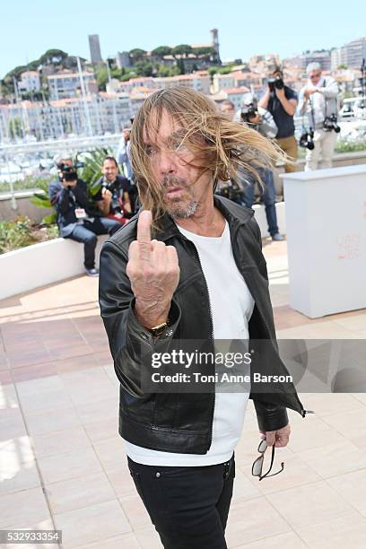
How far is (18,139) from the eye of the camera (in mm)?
11086

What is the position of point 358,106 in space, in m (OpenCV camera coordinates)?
(2.84, -2.73, 10.79)

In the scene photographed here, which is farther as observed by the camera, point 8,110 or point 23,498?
point 8,110

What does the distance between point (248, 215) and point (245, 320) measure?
1.04 feet

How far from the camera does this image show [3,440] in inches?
149

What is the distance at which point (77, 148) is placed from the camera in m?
9.16

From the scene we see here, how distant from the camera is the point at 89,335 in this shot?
18.5ft

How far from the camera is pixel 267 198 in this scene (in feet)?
27.1

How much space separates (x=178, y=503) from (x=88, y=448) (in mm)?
2150

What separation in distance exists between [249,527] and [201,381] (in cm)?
148

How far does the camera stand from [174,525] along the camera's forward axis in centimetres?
159

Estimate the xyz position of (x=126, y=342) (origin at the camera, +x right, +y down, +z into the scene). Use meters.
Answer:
(-0.11, 0.13, 1.32)

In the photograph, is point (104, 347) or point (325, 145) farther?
point (325, 145)

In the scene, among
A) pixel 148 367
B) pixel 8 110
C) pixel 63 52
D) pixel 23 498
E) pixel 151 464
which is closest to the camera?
pixel 148 367

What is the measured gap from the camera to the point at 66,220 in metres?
7.73

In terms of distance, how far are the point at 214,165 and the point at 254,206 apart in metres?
7.09

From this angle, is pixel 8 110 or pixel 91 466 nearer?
pixel 91 466

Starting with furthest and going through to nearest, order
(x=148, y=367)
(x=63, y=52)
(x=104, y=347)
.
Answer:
(x=63, y=52)
(x=104, y=347)
(x=148, y=367)

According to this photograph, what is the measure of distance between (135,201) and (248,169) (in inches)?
252

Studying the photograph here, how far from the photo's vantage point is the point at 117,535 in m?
2.81

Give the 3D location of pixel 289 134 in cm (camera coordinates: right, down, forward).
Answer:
(142, -187, 888)

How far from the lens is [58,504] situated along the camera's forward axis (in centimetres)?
309

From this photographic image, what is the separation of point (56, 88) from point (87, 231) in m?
9.74
